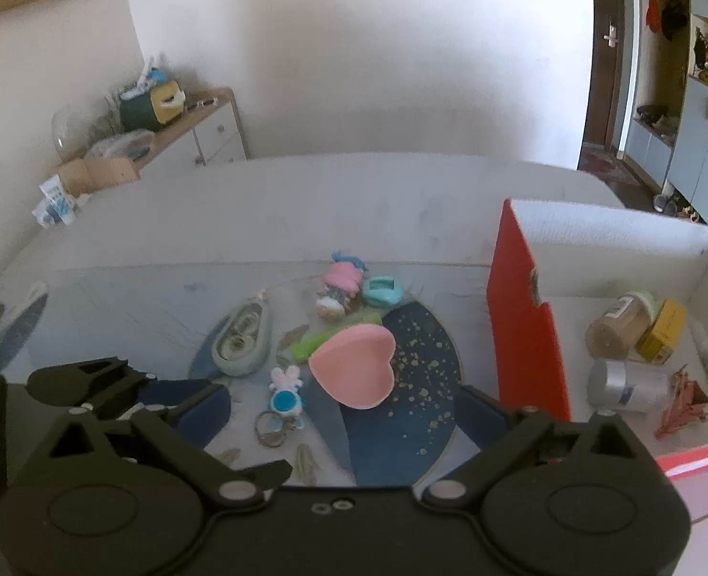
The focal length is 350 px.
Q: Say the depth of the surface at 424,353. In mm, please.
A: It's about 284 millimetres away.
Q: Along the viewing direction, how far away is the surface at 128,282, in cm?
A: 40.2 centimetres.
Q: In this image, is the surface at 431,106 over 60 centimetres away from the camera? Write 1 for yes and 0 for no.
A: 1
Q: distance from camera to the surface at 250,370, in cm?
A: I'd estimate 28.3 centimetres.
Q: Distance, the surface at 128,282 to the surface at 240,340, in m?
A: Looks like 0.232 metres.
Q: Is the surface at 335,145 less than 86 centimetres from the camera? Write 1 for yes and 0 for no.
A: 0
